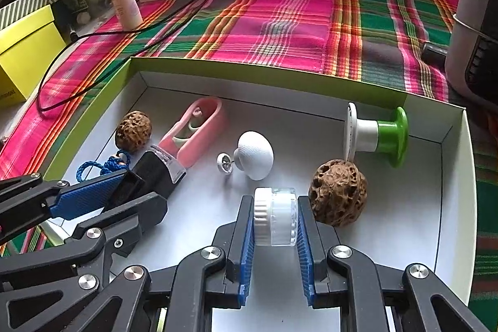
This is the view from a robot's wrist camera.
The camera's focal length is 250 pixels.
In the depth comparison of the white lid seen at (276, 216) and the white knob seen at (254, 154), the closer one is the white lid.
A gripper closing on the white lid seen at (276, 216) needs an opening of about 1.9 cm.
